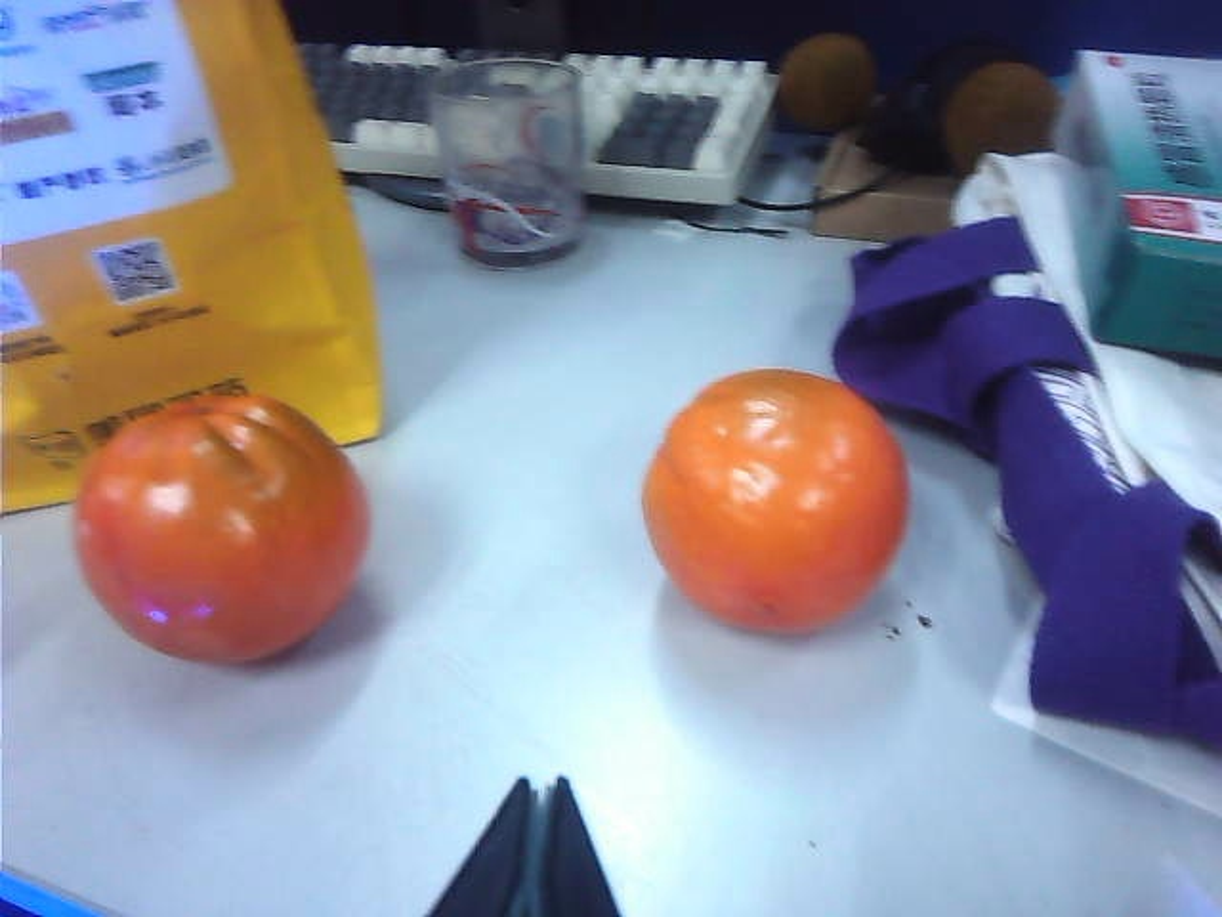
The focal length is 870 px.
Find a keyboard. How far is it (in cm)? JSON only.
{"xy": [676, 125], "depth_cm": 51.2}
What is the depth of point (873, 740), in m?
0.24
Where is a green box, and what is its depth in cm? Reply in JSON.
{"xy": [1138, 123], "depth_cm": 30.8}
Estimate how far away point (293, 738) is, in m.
0.24
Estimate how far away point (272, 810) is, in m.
0.23
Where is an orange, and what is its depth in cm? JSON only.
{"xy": [774, 501], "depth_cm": 22.5}
